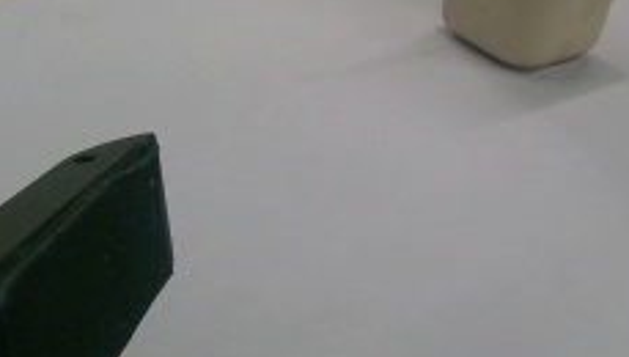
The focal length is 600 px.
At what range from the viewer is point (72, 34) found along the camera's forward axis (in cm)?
33.3

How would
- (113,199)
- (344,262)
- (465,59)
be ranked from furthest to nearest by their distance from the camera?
(465,59)
(344,262)
(113,199)

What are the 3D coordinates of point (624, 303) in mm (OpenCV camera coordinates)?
(109, 44, 198)

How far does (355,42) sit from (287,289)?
7.52 inches

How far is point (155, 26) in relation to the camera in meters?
0.35

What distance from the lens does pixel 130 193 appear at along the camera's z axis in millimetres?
87

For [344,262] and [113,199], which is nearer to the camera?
[113,199]

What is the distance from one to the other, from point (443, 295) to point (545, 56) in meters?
0.18

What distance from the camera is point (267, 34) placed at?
349 millimetres

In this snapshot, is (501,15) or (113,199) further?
(501,15)

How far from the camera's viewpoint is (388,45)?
34.8 centimetres

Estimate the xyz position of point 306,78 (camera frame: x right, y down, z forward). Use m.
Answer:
(-0.003, -0.052, 0.310)

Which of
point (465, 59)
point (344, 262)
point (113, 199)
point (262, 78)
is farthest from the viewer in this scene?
point (465, 59)

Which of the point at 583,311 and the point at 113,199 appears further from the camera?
the point at 583,311

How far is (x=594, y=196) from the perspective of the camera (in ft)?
0.80

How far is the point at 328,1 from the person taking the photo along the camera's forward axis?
0.40 meters

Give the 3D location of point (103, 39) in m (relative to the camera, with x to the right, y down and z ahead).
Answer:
(-0.110, -0.074, 0.329)

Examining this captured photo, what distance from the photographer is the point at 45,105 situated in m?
0.28

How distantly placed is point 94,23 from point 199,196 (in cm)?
16.4

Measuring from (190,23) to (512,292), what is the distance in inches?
9.62

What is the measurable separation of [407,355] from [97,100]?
184 mm

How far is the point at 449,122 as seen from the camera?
0.28 metres
